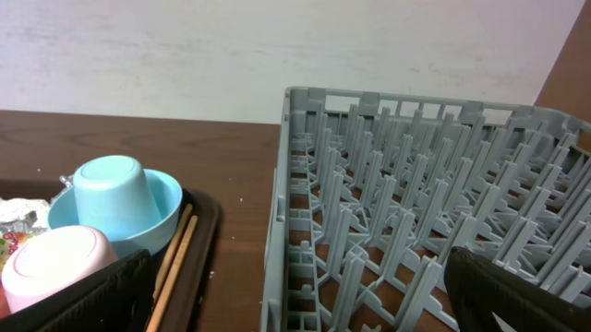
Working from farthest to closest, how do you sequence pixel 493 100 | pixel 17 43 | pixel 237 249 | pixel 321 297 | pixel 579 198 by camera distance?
pixel 493 100, pixel 17 43, pixel 579 198, pixel 237 249, pixel 321 297

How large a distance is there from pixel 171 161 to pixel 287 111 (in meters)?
0.202

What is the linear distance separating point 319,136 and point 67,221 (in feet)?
1.156

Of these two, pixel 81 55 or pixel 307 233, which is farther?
pixel 81 55

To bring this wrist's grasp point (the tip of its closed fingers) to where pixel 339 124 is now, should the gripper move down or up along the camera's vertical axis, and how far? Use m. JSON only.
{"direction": "up", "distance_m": 0.103}

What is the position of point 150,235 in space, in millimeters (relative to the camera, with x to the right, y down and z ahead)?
(-129, 64, 270)

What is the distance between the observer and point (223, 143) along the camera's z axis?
0.529m

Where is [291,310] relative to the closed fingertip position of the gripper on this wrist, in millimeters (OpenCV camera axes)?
(-1, 86, 153)

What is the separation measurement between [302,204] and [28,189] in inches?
13.50

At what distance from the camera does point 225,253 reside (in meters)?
0.314

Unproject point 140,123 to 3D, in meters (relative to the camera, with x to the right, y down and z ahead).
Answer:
(-0.293, -0.080, 0.574)

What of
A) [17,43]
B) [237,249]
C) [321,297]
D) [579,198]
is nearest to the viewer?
[321,297]

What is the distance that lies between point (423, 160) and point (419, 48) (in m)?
0.316

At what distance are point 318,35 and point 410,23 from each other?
6.57 inches

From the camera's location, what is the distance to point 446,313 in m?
0.268

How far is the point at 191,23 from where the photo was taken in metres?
0.517

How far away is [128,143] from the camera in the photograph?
503 millimetres

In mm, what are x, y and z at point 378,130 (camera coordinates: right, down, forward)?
(137, -55, 481)

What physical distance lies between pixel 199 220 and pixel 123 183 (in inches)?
4.12

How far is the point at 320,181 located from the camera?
41.2 centimetres

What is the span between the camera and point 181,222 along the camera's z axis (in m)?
0.334

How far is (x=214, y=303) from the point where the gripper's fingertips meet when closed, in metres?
0.201

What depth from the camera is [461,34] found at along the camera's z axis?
546 mm

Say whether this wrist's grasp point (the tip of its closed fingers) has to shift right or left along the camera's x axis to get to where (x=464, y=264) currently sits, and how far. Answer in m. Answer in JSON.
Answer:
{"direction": "right", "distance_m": 0.050}

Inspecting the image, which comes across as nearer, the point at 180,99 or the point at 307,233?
the point at 307,233

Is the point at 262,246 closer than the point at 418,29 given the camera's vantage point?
Yes

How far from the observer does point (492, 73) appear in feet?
1.919
